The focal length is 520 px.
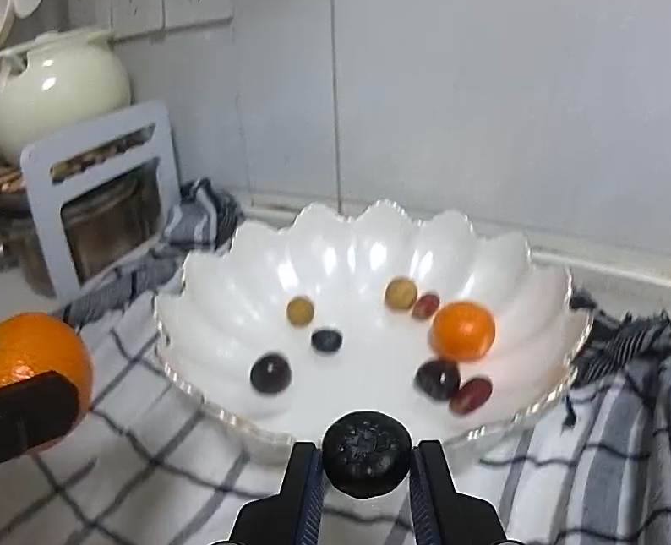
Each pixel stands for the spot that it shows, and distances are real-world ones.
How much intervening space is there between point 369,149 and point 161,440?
310mm

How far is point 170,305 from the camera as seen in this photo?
34.6 cm

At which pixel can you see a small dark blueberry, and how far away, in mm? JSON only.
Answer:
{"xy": [365, 454], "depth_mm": 119}

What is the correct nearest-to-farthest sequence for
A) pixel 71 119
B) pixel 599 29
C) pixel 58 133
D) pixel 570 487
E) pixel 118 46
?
pixel 570 487
pixel 599 29
pixel 58 133
pixel 71 119
pixel 118 46

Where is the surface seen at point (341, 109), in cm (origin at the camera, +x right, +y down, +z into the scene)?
(0.5, -15.2, 46.9)

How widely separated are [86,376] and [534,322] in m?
0.31

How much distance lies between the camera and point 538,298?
14.40 inches

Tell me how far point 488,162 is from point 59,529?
0.43 m

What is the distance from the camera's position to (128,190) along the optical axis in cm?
51.1

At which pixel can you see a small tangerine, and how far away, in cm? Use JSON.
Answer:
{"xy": [462, 331], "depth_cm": 35.5}

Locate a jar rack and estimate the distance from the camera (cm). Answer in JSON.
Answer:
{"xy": [106, 209], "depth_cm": 48.3}

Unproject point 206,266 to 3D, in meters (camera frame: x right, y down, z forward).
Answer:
(-0.100, -0.005, 0.397)

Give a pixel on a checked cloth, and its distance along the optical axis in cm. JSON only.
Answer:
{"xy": [156, 496], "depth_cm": 27.8}

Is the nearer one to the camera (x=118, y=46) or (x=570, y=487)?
(x=570, y=487)

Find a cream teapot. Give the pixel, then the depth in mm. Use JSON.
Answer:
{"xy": [59, 90], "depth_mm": 429}

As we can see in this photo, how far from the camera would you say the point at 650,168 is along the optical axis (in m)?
0.37

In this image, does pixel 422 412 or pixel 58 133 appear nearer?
pixel 422 412

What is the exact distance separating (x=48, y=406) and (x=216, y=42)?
1.499 ft

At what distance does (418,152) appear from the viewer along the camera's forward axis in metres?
0.46

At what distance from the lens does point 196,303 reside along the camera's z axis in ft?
1.22

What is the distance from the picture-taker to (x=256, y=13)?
45.7 cm

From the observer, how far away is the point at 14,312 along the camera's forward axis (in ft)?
1.59
